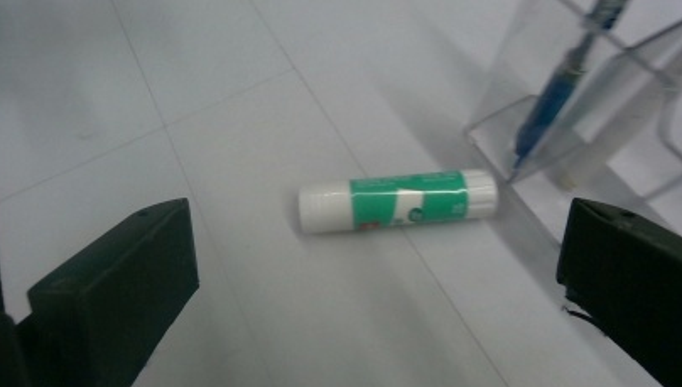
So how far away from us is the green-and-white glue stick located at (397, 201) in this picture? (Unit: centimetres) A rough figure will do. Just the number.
18
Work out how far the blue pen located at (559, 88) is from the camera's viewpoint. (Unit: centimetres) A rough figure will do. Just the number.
15
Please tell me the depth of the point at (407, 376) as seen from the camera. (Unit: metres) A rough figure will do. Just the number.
0.17
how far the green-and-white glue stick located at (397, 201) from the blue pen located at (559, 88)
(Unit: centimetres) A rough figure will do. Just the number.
8
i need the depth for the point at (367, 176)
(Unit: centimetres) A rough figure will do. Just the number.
21
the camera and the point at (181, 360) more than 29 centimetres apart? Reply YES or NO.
NO
